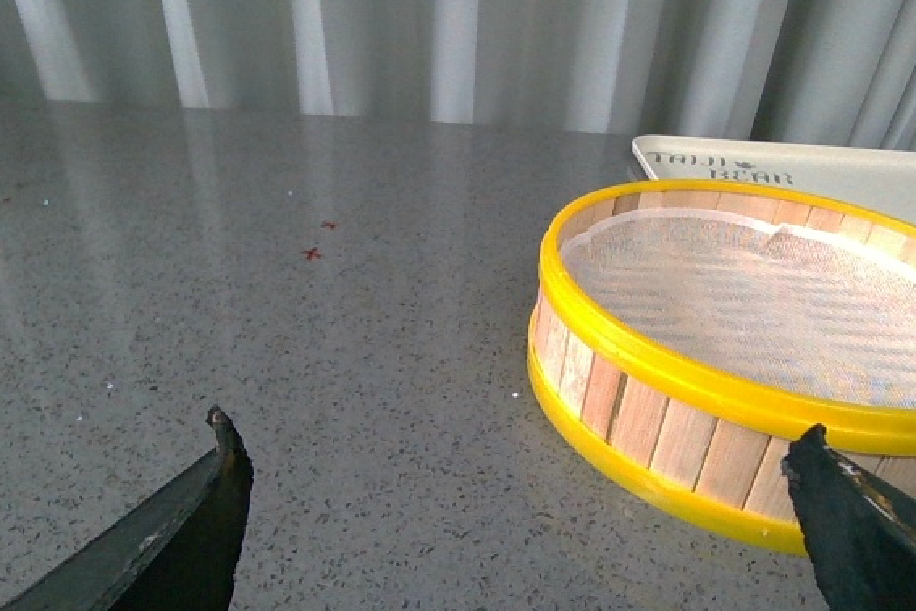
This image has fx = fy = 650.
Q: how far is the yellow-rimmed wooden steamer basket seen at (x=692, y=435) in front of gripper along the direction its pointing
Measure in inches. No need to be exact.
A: 4 in.
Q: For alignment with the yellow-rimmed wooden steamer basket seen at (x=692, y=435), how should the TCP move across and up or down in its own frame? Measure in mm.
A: 77 mm right, 82 mm down.
